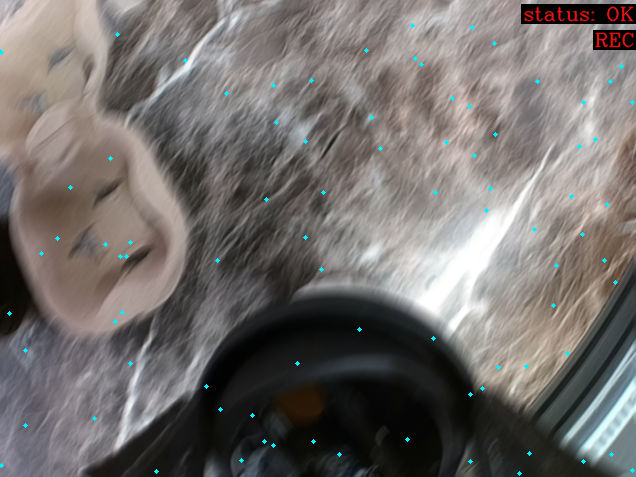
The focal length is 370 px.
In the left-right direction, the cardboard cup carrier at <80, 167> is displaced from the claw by 5.6 inches to the left.
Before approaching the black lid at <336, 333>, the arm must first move 0.1 inches to the left and 1.0 inches up.
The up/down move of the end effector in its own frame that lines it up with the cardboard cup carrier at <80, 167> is 1.8 inches up.
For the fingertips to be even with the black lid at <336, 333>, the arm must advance 0.3 inches.
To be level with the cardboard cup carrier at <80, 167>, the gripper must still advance 4.0 inches.
